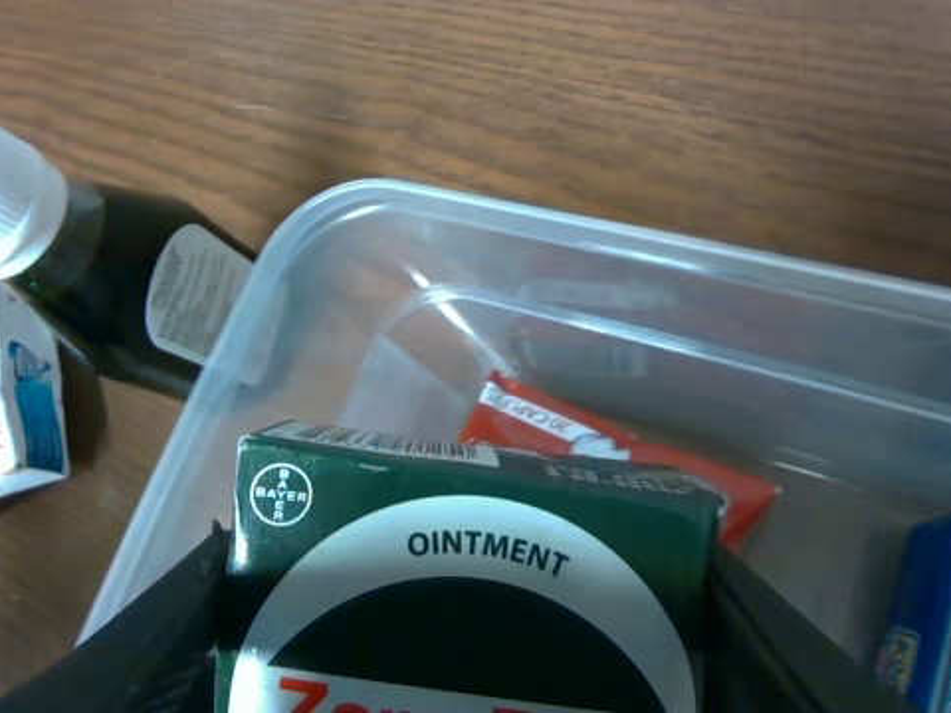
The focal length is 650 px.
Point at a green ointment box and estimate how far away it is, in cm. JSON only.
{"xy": [466, 577], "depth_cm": 7.6}
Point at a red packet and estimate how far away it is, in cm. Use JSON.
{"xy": [520, 418], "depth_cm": 15.0}
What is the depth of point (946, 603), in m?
0.120
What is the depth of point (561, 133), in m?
0.213
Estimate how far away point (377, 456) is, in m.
0.079
